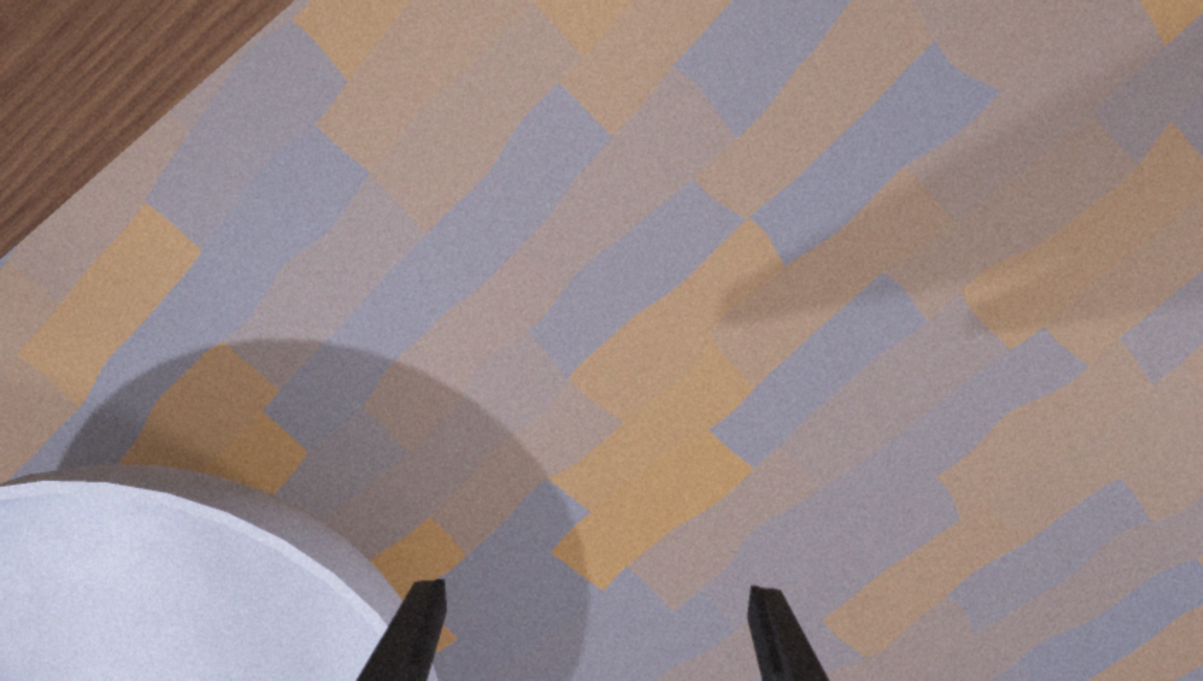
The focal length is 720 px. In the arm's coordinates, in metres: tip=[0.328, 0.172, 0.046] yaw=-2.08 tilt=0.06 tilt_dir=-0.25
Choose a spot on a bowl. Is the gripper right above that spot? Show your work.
Bowl: pixel (178, 582)
Spot straight below the gripper: (605, 411)
Gap right in the image ≈ -0.120 m
Gap up in the image ≈ -0.056 m
Image right, in the arm's axes = (cos(yaw), sin(yaw)) = (cos(-2.08), sin(-2.08)) = (-0.487, -0.873)
Image up, in the arm's axes = (-sin(yaw), cos(yaw)) = (0.873, -0.487)
Move = gap right * image right + gap up * image up = -0.120 * (-0.487, -0.873) + (-0.056) * (0.873, -0.487) = (0.010, 0.132) m
Goal = tip + move = (0.328, 0.172) + (0.010, 0.132) = (0.338, 0.304) m
Distance to move = sqrt(0.010^2 + 0.132^2) = 0.132 m
Lined up (within 0.02 m)? 0.132 >= 0.02, so no
